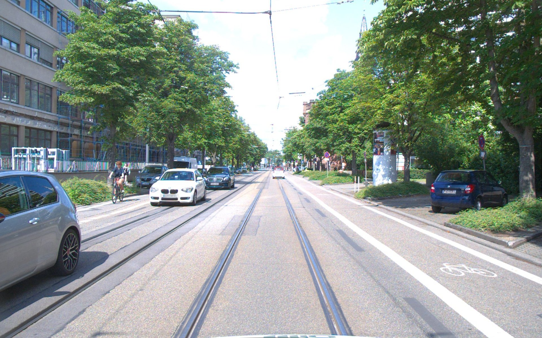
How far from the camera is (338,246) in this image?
8844 millimetres

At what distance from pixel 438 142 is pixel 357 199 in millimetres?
12142

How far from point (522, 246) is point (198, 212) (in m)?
9.75

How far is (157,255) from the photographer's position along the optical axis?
779 cm

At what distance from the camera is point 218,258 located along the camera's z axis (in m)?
7.57

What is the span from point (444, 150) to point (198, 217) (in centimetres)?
2347

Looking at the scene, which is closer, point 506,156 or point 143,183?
point 506,156

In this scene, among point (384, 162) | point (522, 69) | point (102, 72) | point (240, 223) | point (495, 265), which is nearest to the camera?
point (495, 265)

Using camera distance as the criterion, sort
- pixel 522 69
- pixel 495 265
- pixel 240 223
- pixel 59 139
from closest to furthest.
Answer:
pixel 495 265 → pixel 240 223 → pixel 522 69 → pixel 59 139

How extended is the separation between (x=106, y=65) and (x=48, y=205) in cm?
1784

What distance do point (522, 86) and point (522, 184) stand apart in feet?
10.5

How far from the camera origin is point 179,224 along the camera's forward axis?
39.4ft

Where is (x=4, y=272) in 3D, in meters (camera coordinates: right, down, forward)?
(-2.87, 1.08, 4.83)

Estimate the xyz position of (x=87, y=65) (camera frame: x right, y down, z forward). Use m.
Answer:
(-8.90, -4.54, 21.57)

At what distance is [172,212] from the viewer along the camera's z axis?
1564 cm

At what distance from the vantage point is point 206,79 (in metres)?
35.6

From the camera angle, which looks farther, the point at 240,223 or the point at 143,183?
the point at 143,183

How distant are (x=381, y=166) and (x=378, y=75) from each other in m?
5.67

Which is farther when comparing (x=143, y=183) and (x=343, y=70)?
(x=343, y=70)

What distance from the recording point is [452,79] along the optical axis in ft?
59.7

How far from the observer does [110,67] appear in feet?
72.1

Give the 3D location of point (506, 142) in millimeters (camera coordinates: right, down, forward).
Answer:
(11182, -1084, 22074)

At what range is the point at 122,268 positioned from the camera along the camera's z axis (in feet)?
22.4
